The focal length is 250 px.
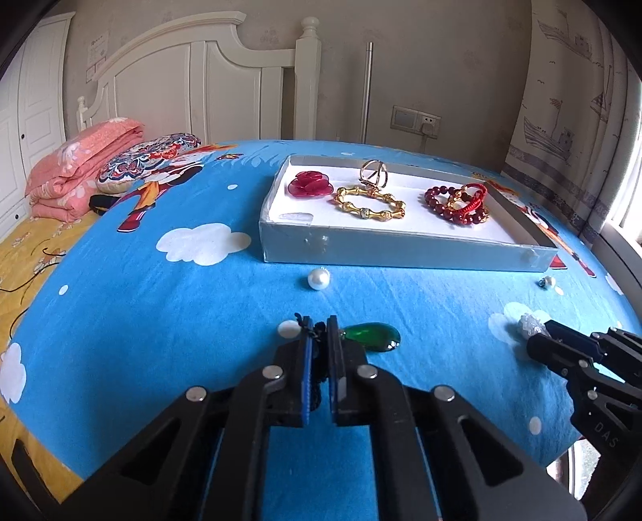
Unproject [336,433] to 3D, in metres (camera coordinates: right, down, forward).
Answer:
(0.007, 0.074, 0.090)

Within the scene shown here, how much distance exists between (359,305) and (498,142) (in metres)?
0.952

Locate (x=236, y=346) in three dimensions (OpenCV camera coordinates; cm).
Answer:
(-4.5, 4.4, 12.2)

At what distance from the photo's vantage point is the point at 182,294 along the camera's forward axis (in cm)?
14.6

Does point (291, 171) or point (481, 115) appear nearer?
point (291, 171)

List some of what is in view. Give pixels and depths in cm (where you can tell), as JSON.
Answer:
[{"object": "red cord bracelet", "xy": [474, 198]}, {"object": "red flower brooch", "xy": [311, 184], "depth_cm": 24.6}, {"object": "green pendant", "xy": [372, 336], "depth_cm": 12.2}, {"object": "gold interlocked ring", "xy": [374, 172]}, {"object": "blue bedsheet", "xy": [161, 321], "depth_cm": 12.7}, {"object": "gold bamboo-link bracelet", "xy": [371, 202]}]

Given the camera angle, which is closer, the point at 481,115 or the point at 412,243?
the point at 412,243

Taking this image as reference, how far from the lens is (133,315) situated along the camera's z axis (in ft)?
0.415

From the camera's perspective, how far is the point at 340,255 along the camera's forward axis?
17.1cm

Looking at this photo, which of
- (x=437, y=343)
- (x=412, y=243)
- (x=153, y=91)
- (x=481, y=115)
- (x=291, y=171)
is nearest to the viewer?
(x=437, y=343)

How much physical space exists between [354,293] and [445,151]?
0.848m

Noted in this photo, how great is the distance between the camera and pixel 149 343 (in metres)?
0.114

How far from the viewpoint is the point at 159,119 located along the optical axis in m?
0.785

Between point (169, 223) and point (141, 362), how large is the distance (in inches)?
6.09

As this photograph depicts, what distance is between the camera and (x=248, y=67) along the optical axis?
63.7cm

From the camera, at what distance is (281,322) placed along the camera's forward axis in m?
0.137

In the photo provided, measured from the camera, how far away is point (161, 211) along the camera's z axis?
0.772ft

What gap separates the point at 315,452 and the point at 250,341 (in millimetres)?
67
